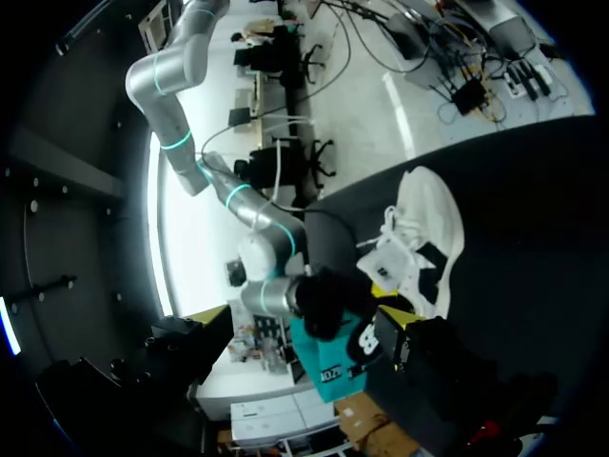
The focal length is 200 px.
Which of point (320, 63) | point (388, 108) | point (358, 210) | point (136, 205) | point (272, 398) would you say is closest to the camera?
point (358, 210)

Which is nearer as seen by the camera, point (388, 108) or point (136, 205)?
point (388, 108)

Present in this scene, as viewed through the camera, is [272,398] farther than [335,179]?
Yes

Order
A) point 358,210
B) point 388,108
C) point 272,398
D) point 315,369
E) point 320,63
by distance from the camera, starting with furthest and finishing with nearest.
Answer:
point 272,398 → point 320,63 → point 388,108 → point 315,369 → point 358,210

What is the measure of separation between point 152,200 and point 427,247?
128.93 inches

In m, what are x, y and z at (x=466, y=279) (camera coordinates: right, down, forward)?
(0.246, 0.069, 0.230)

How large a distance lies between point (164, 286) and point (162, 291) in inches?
4.91

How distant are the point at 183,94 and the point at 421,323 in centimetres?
443.3

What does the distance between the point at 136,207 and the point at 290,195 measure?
2.533 meters

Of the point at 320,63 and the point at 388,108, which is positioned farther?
the point at 320,63

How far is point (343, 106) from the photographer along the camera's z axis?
5.797 ft

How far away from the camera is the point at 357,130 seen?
165.6 cm

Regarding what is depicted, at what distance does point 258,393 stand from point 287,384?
1.841 feet

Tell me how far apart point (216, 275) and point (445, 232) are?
10.560 ft

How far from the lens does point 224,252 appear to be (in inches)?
116.66

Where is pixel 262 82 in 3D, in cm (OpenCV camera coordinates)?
(-68.3, -235.5, 240.8)

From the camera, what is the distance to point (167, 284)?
2700 millimetres

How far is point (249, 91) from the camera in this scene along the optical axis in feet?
9.876

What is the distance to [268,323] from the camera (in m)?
2.771

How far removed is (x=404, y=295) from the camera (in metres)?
0.254

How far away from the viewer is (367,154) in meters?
1.588

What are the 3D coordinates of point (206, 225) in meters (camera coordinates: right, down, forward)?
(-1.570, -0.144, 2.876)

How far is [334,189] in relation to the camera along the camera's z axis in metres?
2.277
